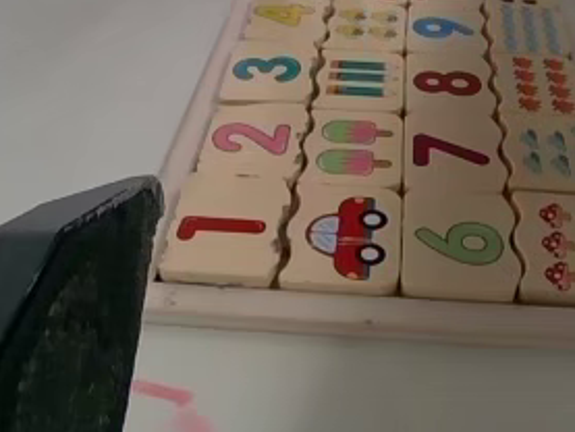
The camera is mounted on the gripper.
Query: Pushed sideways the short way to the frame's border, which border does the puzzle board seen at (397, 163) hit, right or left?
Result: right
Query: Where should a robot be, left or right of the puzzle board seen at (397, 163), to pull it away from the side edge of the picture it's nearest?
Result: left
